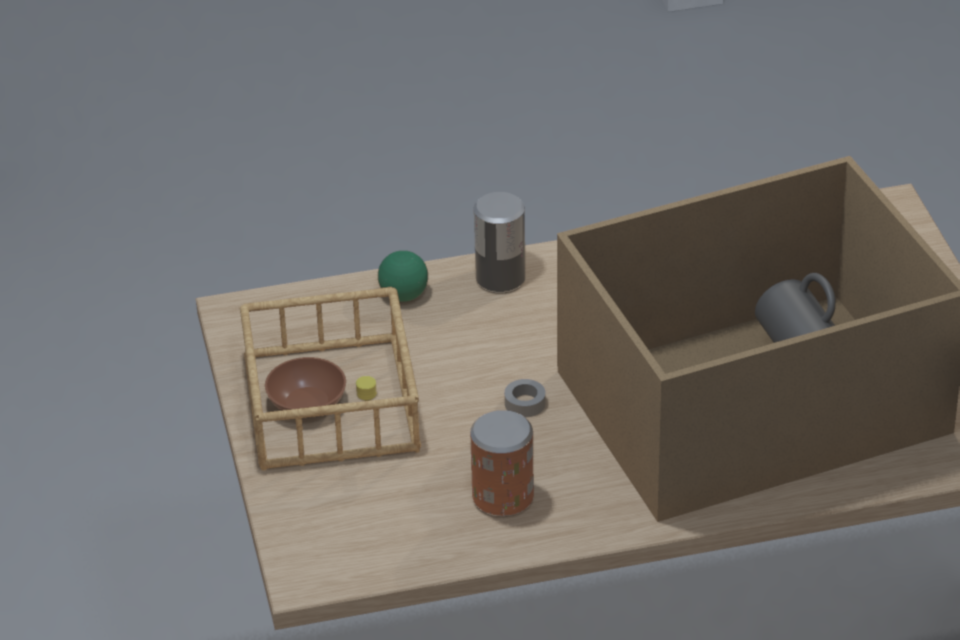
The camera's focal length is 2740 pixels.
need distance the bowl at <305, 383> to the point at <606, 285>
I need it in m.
roughly 0.40 meters

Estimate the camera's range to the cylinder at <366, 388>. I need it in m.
roughly 3.42 meters

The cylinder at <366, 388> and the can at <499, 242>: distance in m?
roughly 0.27 meters

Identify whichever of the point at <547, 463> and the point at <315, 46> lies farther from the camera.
the point at <315, 46>

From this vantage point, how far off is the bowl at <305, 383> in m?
roughly 3.45 meters

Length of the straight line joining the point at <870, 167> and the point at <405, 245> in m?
roughly 0.90 meters

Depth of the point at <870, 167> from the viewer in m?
roughly 5.16 meters

